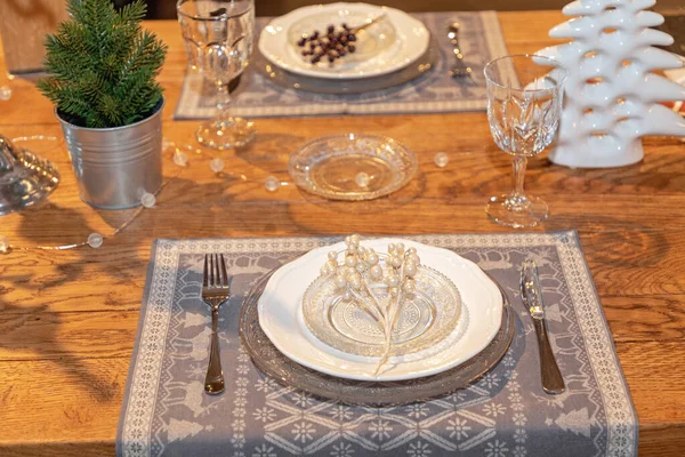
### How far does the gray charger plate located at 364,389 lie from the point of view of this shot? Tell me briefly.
About 1.36 meters from the camera.

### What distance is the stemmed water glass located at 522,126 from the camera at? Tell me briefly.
Looks like 1.61 meters.

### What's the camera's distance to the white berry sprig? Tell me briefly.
1.42 meters.

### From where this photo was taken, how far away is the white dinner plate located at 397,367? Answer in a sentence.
The camera is 1.36 meters from the white dinner plate located at 397,367.

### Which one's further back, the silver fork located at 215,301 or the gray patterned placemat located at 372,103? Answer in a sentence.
It's the gray patterned placemat.

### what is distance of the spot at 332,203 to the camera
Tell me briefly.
Roughly 1.69 meters.

